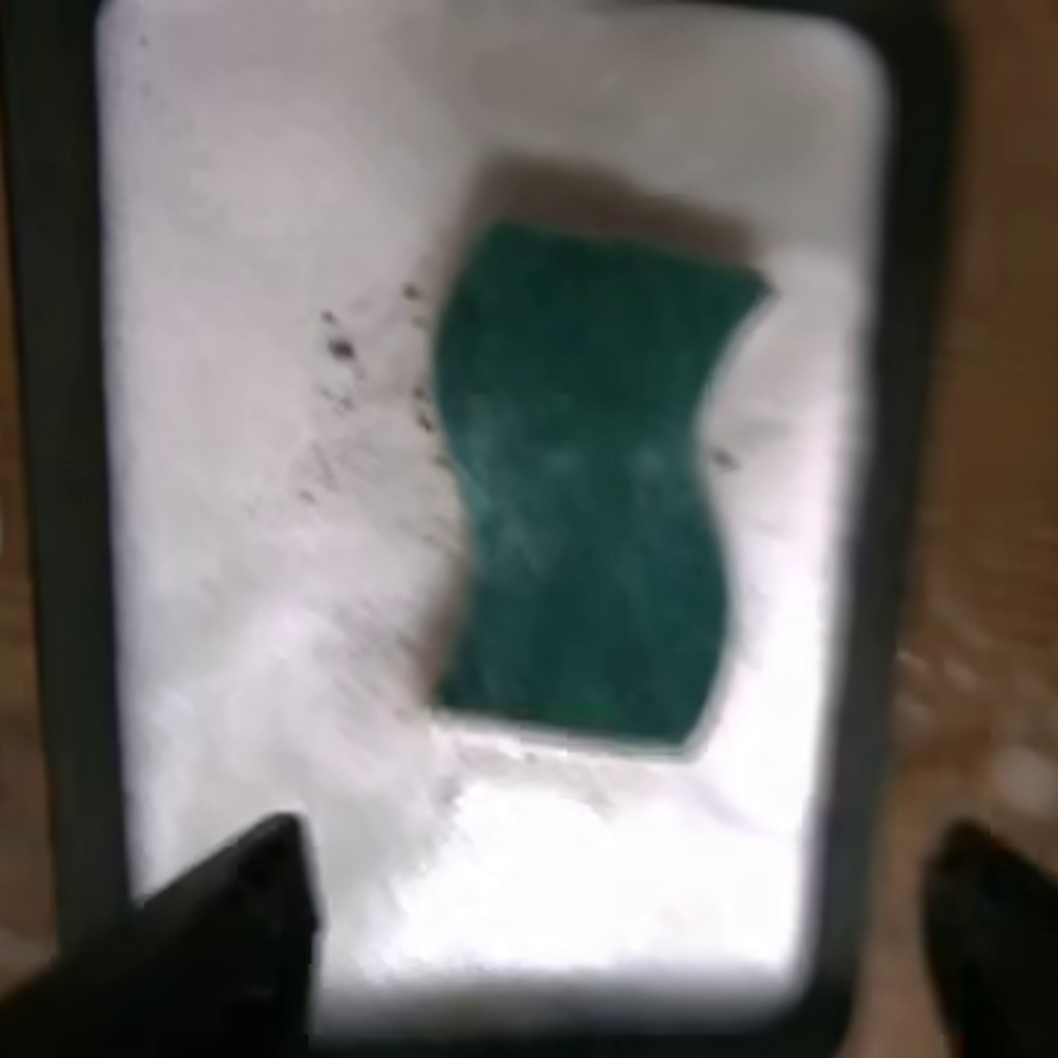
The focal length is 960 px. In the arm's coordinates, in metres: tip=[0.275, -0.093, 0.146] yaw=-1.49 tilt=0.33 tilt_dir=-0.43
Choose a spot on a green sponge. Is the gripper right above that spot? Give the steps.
Green sponge: at (589, 486)
Where the gripper would land: (530, 590)
Error right in the image ≈ 0.014 m
Error up in the image ≈ 0.022 m
Image right, in the arm's axes = (cos(yaw), sin(yaw)) = (cos(-1.49), sin(-1.49)) = (0.081, -0.997)
Image up, in the arm's axes = (-sin(yaw), cos(yaw)) = (0.997, 0.081)
Move = error right × image right + error up × image up = 0.014 × (0.081, -0.997) + 0.022 × (0.997, 0.081) = (0.023, -0.012) m
New position = tip + move = (0.275, -0.093) + (0.023, -0.012) = (0.298, -0.105) m
Distance to move = √(0.023² + (-0.012)²) = 0.026 m
Lined up (within 0.02 m)? 0.026 ≥ 0.02, so no
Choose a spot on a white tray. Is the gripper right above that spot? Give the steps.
White tray: at (265, 592)
Where the gripper would land: (530, 590)
Error right in the image ≈ -0.060 m
Error up in the image ≈ -0.004 m
Image right, in the arm's axes = (cos(yaw), sin(yaw)) = (cos(-1.49), sin(-1.49)) = (0.081, -0.997)
Image up, in the arm's axes = (-sin(yaw), cos(yaw)) = (0.997, 0.081)
Move = error right × image right + error up × image up = -0.060 × (0.081, -0.997) + (-0.004) × (0.997, 0.081) = (-0.009, 0.059) m
New position = tip + move = (0.275, -0.093) + (-0.009, 0.059) = (0.266, -0.034) m
Distance to move = √((-0.009)² + 0.059²) = 0.060 m
Lined up (within 0.02 m)? 0.060 ≥ 0.02, so no
